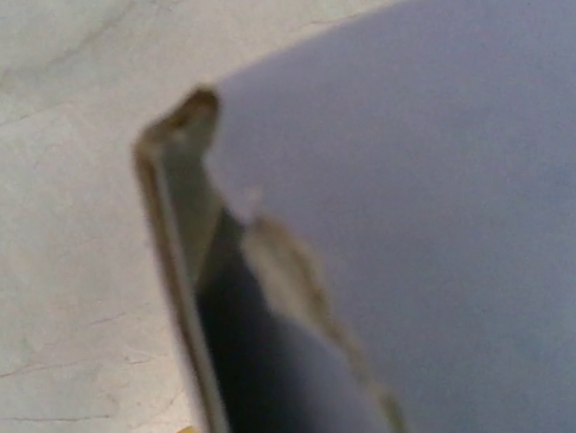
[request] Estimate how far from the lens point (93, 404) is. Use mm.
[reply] 223 mm
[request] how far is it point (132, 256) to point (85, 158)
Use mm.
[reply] 46 mm
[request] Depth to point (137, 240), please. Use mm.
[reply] 233 mm
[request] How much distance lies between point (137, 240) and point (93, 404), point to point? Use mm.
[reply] 73 mm
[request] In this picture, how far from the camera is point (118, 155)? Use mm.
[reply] 229 mm
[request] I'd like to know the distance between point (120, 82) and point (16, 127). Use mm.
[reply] 47 mm
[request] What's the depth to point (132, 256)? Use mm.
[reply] 232 mm
